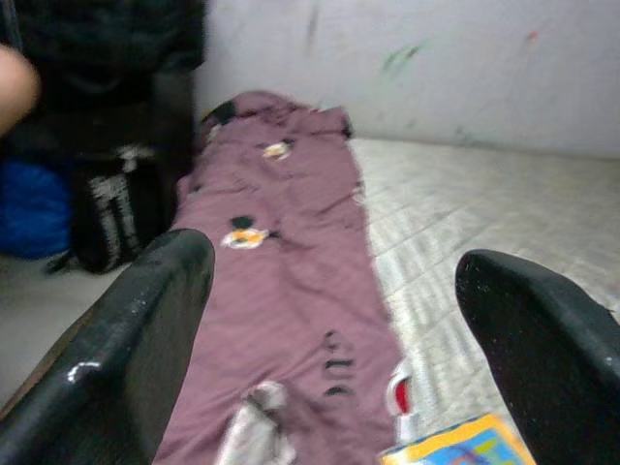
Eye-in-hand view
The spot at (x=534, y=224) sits 1.016 metres from the camera.
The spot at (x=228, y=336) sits 0.583 metres from the camera.
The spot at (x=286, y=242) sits 0.793 metres from the camera.
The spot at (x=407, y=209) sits 1.017 metres from the camera.
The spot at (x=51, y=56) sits 0.938 metres from the camera.
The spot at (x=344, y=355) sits 0.557 metres from the camera.
